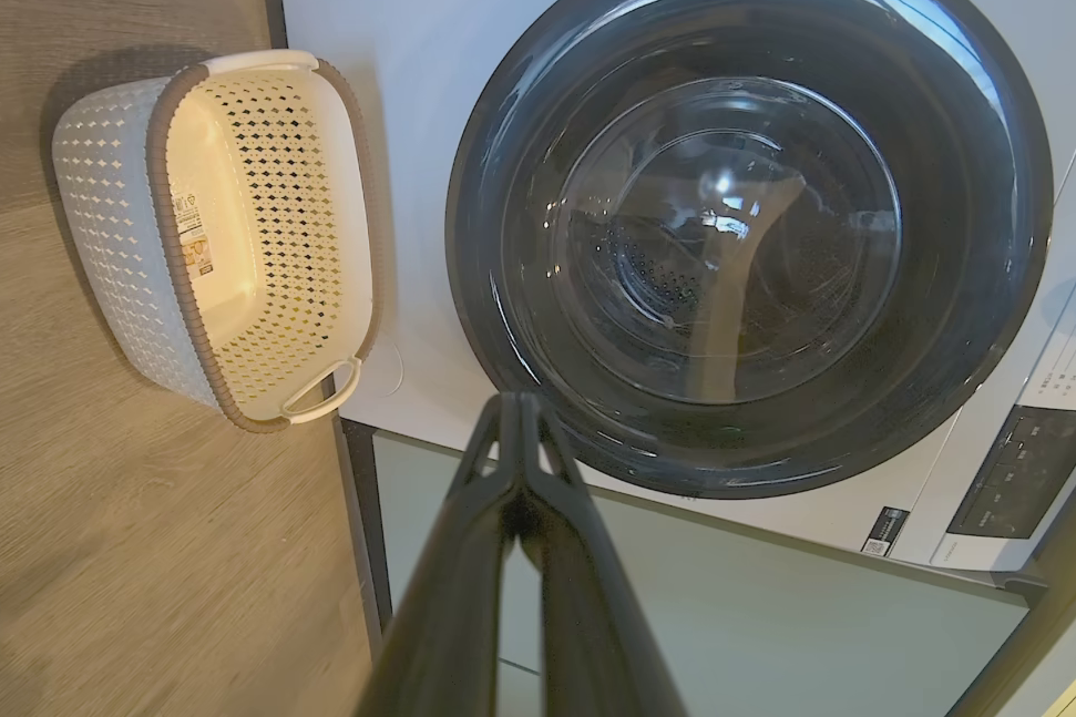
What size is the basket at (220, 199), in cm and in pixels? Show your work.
Actual size ≈ 30.2 cm
Opposite edges: (184, 69), (283, 426)
Size in pixels = √((283 - 184)² + (426 - 69)²) = 370 px
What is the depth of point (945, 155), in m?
0.41
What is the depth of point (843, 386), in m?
0.50
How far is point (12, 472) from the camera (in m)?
0.42
